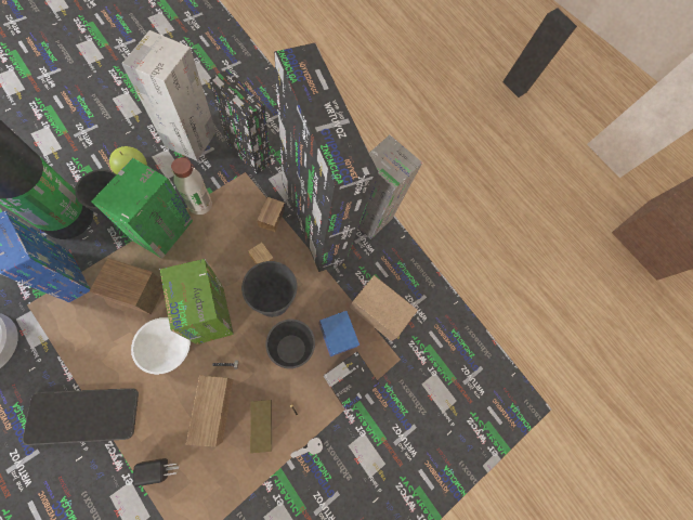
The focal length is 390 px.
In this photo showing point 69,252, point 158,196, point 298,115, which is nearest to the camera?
point 298,115

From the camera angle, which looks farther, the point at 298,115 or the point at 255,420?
the point at 255,420

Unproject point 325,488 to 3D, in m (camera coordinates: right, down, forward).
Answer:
(-0.034, 0.365, 0.631)

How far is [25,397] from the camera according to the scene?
2.043 ft

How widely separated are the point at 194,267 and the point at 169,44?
0.353 meters

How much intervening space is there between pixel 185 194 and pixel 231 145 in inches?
6.82

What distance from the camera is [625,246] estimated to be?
1.942m

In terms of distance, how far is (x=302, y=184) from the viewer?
0.607 metres

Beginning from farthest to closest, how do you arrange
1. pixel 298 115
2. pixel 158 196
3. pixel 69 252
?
pixel 69 252, pixel 158 196, pixel 298 115

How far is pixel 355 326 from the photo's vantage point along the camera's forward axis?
0.721 meters

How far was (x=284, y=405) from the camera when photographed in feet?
2.176

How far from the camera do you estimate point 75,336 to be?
659 millimetres

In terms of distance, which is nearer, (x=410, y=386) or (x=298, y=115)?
(x=298, y=115)

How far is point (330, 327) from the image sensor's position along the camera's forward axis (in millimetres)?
680

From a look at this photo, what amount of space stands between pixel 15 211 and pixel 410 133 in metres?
1.737

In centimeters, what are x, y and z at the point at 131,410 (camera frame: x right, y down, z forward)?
(-34.1, 23.8, 62.7)

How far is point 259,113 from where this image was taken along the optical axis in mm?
650

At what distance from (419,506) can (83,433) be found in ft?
1.771

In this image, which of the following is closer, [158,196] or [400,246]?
[158,196]

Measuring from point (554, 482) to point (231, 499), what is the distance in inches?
57.63

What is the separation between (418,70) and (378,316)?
1.893 metres

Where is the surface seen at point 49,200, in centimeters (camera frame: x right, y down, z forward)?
(-46.1, -9.2, 61.2)

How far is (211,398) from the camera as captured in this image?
59.9 centimetres
